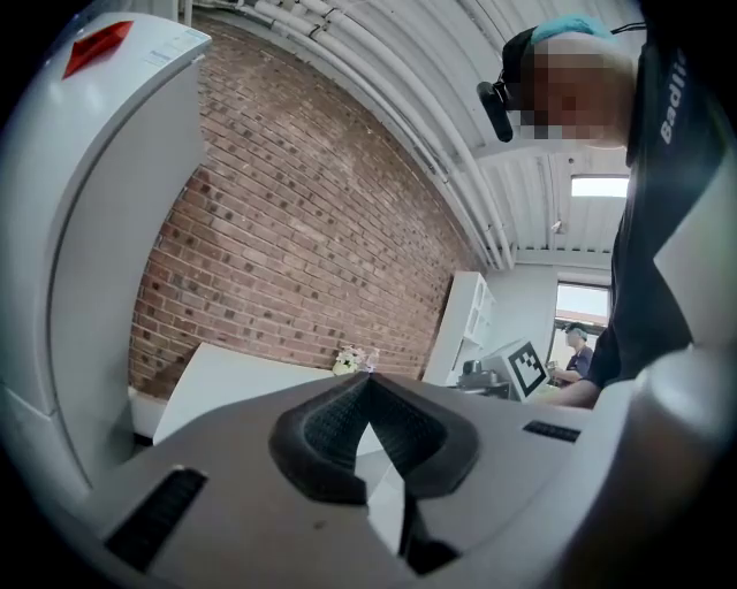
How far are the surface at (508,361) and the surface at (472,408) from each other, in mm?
151
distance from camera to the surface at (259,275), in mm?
751
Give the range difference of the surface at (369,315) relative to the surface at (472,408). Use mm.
1133
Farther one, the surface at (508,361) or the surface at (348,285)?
surface at (348,285)
